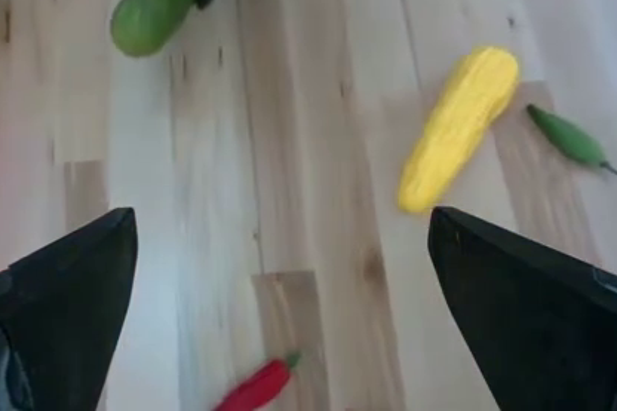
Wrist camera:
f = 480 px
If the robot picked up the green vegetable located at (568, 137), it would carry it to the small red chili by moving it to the left in the frame.
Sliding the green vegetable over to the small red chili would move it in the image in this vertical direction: down.
